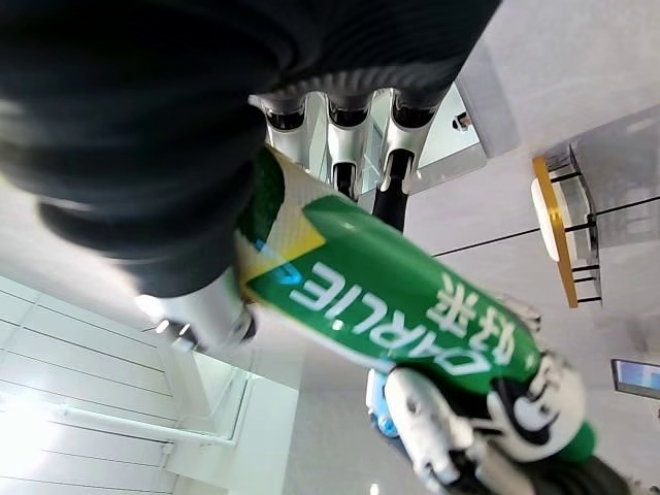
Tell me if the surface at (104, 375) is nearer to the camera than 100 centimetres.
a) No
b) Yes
a

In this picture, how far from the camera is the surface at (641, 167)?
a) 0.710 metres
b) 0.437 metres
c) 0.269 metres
b

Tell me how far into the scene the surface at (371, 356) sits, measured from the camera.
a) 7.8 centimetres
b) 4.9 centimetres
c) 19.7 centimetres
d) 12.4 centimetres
d

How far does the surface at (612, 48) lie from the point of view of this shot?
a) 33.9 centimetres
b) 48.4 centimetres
a

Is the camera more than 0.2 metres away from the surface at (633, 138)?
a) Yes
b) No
a

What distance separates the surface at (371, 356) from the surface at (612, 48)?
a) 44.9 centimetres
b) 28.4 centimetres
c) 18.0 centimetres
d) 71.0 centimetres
a

